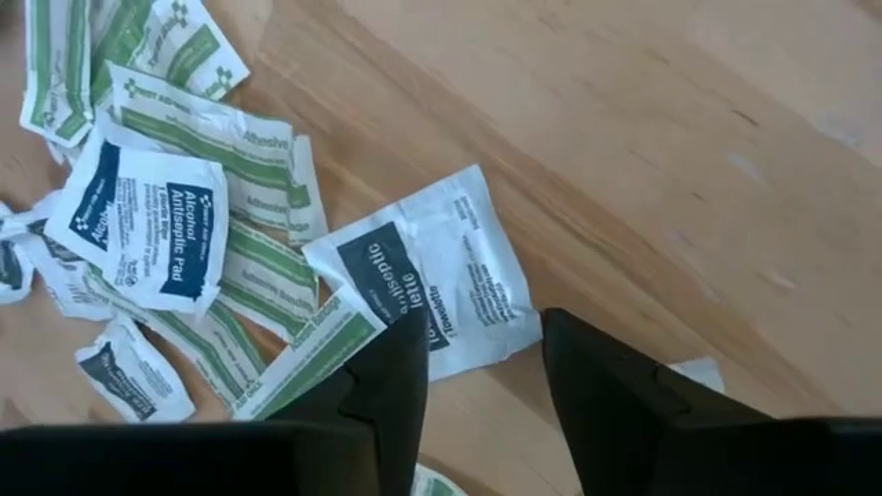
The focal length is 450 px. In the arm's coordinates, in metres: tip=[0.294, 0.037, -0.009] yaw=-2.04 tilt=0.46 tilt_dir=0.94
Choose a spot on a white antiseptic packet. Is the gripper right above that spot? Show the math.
White antiseptic packet: pixel (429, 281)
Where the gripper would land: (499, 315)
Gap right in the picture ≈ -0.020 m
Gap up in the picture ≈ 0.007 m
Picture right, in the arm's axes = (cos(yaw), sin(yaw)) = (cos(-2.04), sin(-2.04)) = (-0.452, -0.892)
Picture up, in the arm's axes = (-sin(yaw), cos(yaw)) = (0.892, -0.452)
Move = gap right × picture right + gap up × picture up = -0.020 × (-0.452, -0.892) + 0.007 × (0.892, -0.452) = (0.015, 0.015) m
New position = tip + move = (0.294, 0.037) + (0.015, 0.015) = (0.309, 0.052) m
Length of the move = √(0.015² + 0.015²) = 0.021 m
Lined up (within 0.02 m)? 0.021 ≥ 0.02, so no
